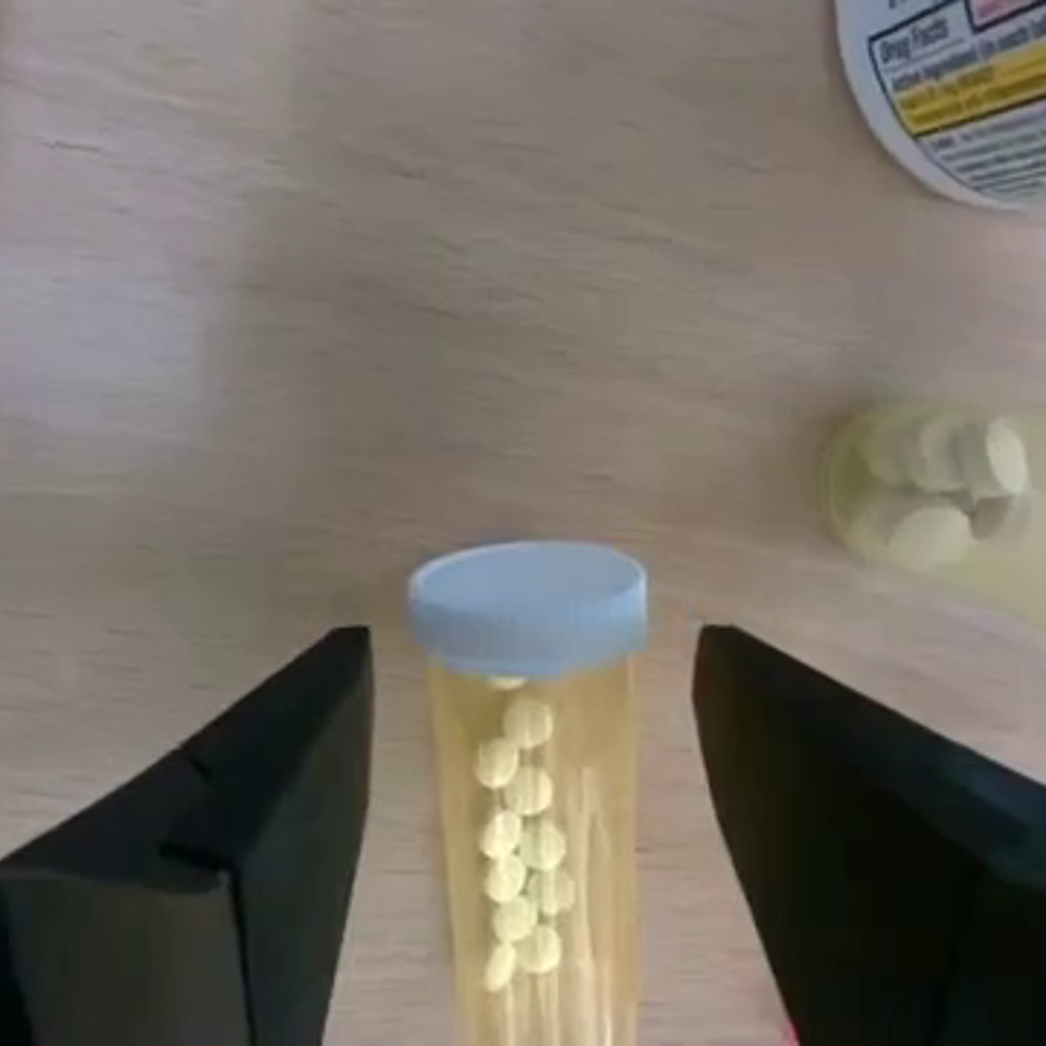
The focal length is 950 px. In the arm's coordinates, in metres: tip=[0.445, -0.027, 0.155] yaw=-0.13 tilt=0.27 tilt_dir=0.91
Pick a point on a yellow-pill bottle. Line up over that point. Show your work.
Yellow-pill bottle: at (527, 815)
Going straight down, the gripper lands at: (557, 679)
Offset right in the picture ≈ -0.003 m
Offset up in the picture ≈ -0.018 m
Picture right, in the arm's axes = (cos(yaw), sin(yaw)) = (cos(-0.13), sin(-0.13)) = (0.992, -0.130)
Picture up, in the arm's axes = (-sin(yaw), cos(yaw)) = (0.130, 0.992)
Move = offset right × picture right + offset up × picture up = -0.003 × (0.992, -0.130) + (-0.018) × (0.130, 0.992) = (-0.005, -0.017) m
New position = tip + move = (0.445, -0.027) + (-0.005, -0.017) = (0.440, -0.044) m
Distance to move = √((-0.005)² + (-0.017)²) = 0.018 m
Already lined up (within 0.02 m)? 0.018 < 0.02, so yes
